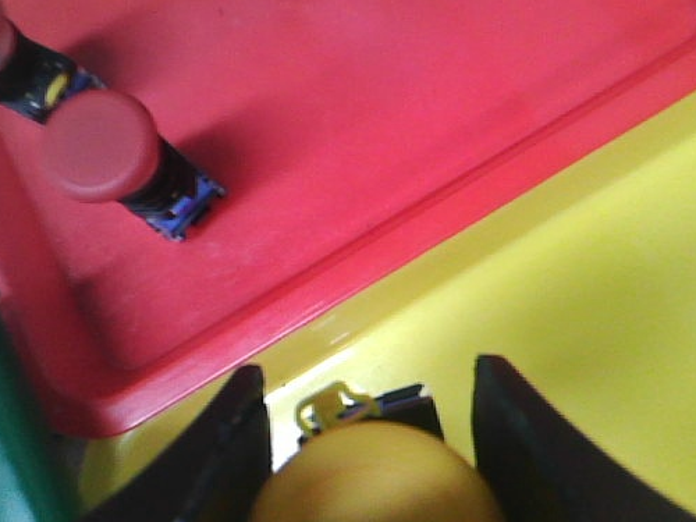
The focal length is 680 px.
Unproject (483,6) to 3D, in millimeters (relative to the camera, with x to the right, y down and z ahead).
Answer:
(60, -113, 296)

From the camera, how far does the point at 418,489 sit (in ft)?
0.29

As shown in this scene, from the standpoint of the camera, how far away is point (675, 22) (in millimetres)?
284

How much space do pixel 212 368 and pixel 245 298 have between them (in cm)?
4.2

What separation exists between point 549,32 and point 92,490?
0.25 m

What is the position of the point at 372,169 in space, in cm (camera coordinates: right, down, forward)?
(1.0, -3.9, 28.7)

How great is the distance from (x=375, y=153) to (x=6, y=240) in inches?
6.09

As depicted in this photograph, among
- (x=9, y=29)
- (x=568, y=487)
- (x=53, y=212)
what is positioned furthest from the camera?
(x=53, y=212)

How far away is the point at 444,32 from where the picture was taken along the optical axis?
295 mm

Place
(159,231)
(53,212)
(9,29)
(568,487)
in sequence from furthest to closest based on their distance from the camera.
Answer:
(53,212) → (159,231) → (9,29) → (568,487)

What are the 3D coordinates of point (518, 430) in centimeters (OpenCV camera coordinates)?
(2.2, 2.2, 8.9)

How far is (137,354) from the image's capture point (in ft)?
0.94

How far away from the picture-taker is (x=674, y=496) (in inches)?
9.73

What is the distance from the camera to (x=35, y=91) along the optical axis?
27.4cm

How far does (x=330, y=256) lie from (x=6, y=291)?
12.3cm

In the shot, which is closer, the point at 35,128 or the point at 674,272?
the point at 674,272

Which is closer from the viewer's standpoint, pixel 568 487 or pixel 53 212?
pixel 568 487

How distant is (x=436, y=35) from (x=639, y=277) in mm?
134

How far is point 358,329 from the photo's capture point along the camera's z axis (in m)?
0.27

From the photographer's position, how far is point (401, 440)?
95 millimetres

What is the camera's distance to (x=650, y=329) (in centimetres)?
25.9

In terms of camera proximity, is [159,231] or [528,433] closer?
[528,433]
